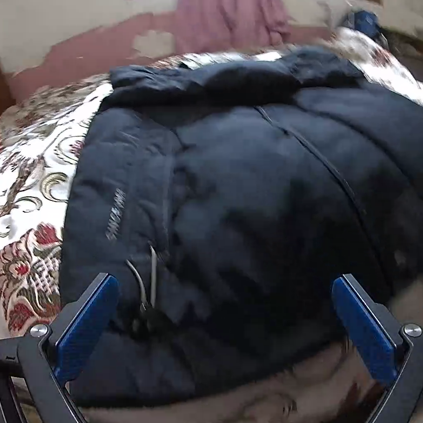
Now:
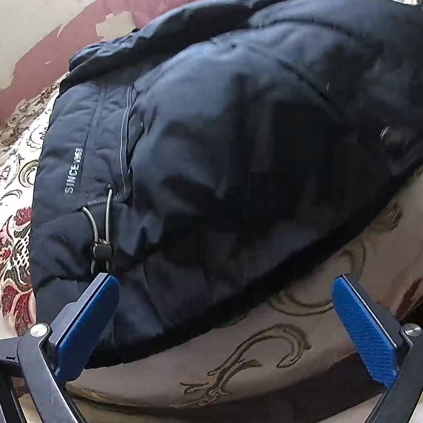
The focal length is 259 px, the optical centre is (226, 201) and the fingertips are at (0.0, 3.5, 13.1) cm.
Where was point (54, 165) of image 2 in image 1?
[92, 199]
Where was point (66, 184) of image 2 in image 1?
[107, 228]
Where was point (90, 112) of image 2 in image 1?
[131, 148]
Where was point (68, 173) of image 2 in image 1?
[109, 215]
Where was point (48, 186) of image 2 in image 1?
[86, 222]
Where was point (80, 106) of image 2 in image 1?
[121, 137]
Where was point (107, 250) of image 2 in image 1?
[155, 315]
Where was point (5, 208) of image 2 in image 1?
[22, 215]
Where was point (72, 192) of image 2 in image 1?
[114, 240]
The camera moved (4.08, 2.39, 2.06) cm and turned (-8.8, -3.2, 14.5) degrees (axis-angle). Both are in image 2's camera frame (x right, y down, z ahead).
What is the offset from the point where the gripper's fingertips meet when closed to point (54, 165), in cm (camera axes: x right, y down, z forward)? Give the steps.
In image 1: (92, 199)
Lens distortion: too large to triangulate
Depth ≈ 17.2 cm
Right of the camera ≈ -13.8 cm
Down from the camera ≈ -2.9 cm
From the fingertips = (right, down, depth) - fingertips = (-13.8, -2.9, 17.2) - (0.0, 3.5, 13.1) = (-13.8, -6.4, 4.1) cm
If I closed now, would that point be between the fingertips? no
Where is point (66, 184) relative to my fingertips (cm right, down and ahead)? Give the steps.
In image 1: (107, 228)
Lens distortion: too large to triangulate
Depth ≈ 15.7 cm
Right of the camera ≈ -11.3 cm
Down from the camera ≈ -1.2 cm
From the fingertips = (right, down, depth) - fingertips = (-11.3, -1.2, 15.7) - (0.0, 3.5, 13.1) = (-11.3, -4.7, 2.6) cm
If I closed now, would that point be between the fingertips? no
